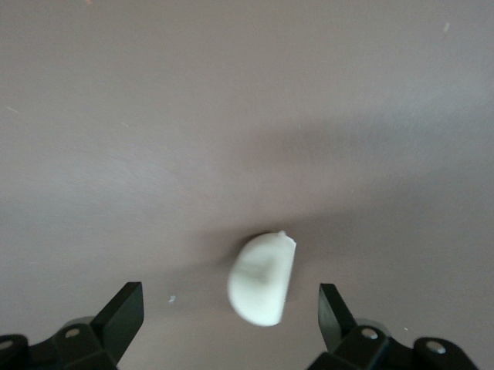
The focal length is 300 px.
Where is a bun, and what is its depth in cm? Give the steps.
Position in the image: (262, 280)
Edges: (250, 321), (268, 233)
Span in pixels = √((268 − 250)² + (321 − 233)²) = 90 px
True span ≈ 6.7 cm
Depth = focal length × true span ÷ span in pixels = 300 × 6.7 ÷ 90 = 22.3 cm
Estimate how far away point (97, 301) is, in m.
0.249
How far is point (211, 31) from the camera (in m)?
0.230
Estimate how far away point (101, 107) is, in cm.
23.5
